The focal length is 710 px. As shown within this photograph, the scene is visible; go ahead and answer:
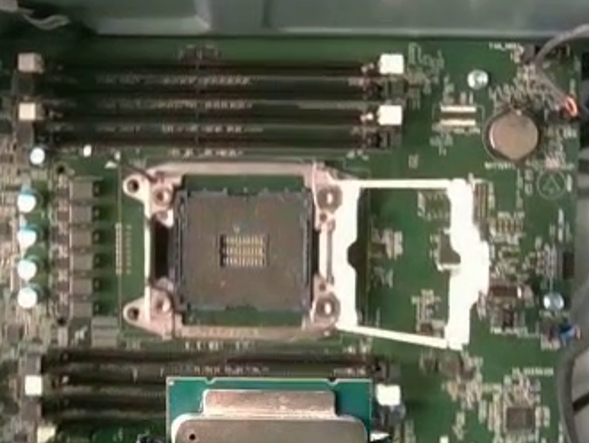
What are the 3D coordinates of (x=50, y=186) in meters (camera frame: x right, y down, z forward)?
(-0.107, -0.015, 0.302)

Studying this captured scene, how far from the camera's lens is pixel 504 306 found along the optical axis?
0.32m

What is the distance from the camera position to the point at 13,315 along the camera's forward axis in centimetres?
30.3

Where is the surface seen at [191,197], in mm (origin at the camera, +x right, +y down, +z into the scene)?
(-44, -10, 303)

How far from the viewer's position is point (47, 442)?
0.940 feet

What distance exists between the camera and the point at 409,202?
0.31 m

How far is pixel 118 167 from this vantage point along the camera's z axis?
0.995ft

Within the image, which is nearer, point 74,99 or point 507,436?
point 74,99

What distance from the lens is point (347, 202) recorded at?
0.30 m

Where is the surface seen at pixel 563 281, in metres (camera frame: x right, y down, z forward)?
(0.116, 0.026, 0.317)

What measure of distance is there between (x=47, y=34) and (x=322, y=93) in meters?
0.12

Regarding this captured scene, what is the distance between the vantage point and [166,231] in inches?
11.92

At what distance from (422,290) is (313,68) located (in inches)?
4.18

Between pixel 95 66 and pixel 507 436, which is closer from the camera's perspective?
pixel 95 66

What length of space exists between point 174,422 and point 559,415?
0.22 metres

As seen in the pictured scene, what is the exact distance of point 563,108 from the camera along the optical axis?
0.30 meters

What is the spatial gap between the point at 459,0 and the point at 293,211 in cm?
10.6

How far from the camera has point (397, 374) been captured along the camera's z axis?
0.29m

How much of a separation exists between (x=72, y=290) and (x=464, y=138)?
0.18 meters

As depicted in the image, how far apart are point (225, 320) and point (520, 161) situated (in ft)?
0.47
